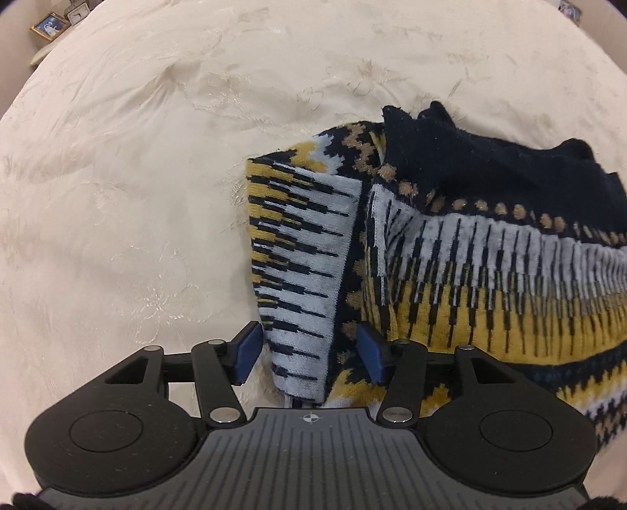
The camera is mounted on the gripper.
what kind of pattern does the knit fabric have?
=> it has bands of jagged black lines over grey and yellow, plus rows of tan dots on black.
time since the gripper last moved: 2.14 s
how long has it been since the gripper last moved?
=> it's been 2.14 s since the gripper last moved.
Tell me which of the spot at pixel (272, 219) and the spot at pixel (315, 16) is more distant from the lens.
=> spot at pixel (315, 16)
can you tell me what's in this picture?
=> a black gripper is reaching toward a patterned knit garment in black, yellow, grey and tan that's lying on a cream-colored cover.
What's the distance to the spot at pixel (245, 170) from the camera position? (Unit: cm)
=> 19.1
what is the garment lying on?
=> it's lying on a cream-colored, slightly wrinkled fabric cover that looks like a bedspread.
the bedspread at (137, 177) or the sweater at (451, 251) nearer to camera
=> sweater
